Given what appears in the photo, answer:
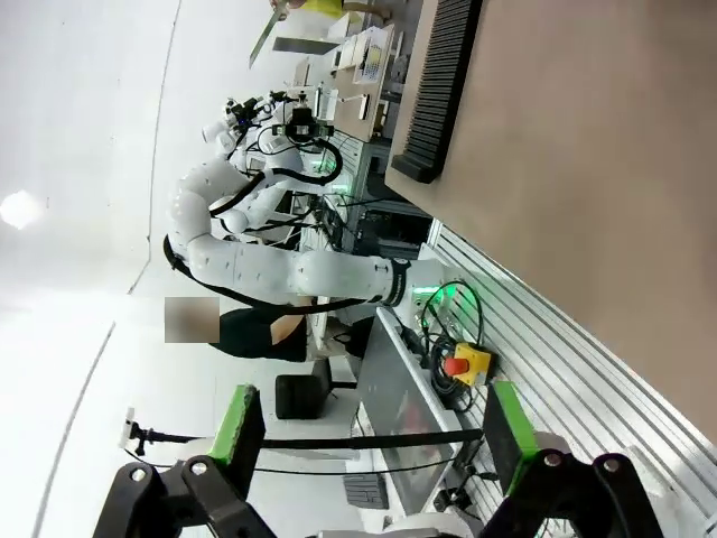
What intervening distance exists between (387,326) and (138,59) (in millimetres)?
5076

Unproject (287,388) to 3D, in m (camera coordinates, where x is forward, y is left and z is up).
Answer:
(3.152, 0.588, -0.898)

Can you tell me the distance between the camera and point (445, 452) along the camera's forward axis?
2.817 ft

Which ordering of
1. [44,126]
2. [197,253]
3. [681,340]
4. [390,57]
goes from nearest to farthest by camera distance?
[681,340] < [197,253] < [390,57] < [44,126]

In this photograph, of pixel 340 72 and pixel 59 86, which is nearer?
pixel 340 72

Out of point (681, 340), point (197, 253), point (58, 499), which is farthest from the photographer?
point (58, 499)

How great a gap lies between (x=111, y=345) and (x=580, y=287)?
410.2 centimetres

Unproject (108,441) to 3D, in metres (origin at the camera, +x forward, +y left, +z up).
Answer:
(2.445, 1.896, -1.230)

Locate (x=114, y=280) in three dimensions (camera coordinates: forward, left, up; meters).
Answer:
(4.539, 3.159, -0.041)

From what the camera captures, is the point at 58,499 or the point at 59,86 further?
the point at 59,86

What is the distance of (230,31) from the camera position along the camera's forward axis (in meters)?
4.338

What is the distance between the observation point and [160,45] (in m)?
4.149

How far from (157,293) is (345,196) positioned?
3558 mm

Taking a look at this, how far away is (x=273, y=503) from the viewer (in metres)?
2.336

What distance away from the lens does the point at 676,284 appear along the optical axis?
314 millimetres

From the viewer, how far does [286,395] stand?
312.4cm

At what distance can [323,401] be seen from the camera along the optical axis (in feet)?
10.381

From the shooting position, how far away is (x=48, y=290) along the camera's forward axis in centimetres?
392.4

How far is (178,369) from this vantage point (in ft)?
11.245

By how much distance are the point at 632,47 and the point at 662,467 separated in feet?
1.799

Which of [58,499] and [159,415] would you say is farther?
[159,415]

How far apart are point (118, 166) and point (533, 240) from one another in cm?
565.4

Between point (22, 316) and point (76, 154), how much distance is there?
235.6 centimetres
